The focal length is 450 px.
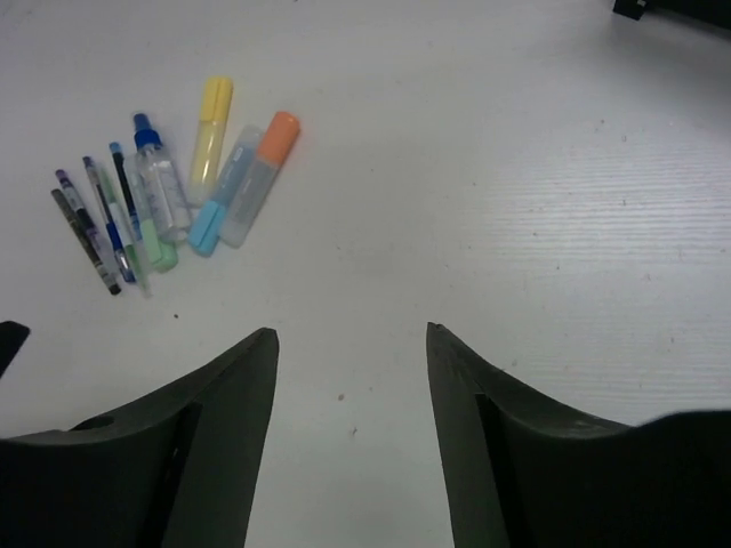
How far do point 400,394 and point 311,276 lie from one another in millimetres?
116

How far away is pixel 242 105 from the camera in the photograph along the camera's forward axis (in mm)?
406

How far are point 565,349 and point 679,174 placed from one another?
136mm

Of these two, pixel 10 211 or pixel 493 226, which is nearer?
pixel 493 226

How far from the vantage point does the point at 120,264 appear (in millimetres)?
419

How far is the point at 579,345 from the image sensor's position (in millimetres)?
297

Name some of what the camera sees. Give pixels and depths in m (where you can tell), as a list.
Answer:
- orange-capped marker (262,171): 0.388 m
- blue-capped marker (223,193): 0.385 m
- small clear bottle (159,183)
- yellow highlighter (209,137): 0.398 m

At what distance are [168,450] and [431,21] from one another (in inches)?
14.97

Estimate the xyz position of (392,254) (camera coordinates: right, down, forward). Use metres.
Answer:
(0.019, -0.018, 0.345)

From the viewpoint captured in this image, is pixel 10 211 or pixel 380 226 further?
pixel 10 211

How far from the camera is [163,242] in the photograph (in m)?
0.397

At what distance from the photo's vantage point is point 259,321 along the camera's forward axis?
0.374 m

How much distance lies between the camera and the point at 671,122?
11.66 inches

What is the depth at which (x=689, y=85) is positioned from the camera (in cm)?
29.5

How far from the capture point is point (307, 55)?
0.391 m

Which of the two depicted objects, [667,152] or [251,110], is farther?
[251,110]

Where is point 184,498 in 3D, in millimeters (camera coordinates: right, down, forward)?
(-31, 37, 75)

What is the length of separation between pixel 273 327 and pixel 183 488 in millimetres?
299
